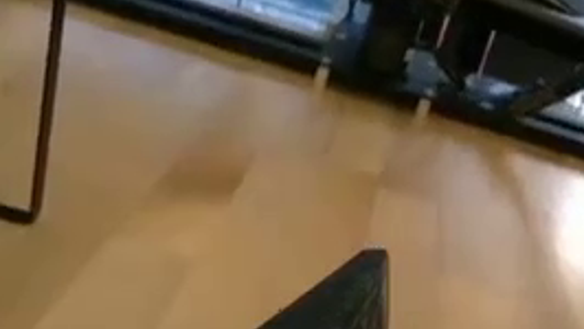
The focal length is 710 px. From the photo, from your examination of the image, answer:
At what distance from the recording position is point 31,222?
410 millimetres

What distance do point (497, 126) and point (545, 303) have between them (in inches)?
12.33

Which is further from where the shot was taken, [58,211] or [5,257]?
[58,211]

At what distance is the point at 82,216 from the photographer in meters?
0.428

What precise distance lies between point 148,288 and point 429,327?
0.154 meters

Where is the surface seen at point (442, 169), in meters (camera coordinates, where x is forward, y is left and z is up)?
(0.608, -0.131, -0.005)

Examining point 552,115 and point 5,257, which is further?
point 552,115

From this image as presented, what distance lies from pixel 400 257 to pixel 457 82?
0.349 meters

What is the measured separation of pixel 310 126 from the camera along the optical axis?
624 millimetres

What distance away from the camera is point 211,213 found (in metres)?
0.461

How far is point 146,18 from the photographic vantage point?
2.500 ft

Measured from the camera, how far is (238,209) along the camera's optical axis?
18.63 inches

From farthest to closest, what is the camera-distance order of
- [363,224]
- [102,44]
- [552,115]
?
[552,115], [102,44], [363,224]

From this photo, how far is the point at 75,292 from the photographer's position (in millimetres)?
369

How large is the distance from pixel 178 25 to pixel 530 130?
0.381 meters

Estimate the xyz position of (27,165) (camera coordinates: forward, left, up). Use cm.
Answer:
(46.3, 15.5, 0.0)

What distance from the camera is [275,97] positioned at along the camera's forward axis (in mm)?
663

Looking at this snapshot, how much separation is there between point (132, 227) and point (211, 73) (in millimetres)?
279

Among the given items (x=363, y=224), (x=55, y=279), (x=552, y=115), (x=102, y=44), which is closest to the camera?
(x=55, y=279)

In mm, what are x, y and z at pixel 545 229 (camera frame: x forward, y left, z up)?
(552, -205, -53)

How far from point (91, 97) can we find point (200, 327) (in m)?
0.267

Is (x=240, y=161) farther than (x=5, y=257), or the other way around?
(x=240, y=161)

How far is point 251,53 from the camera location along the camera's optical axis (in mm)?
755
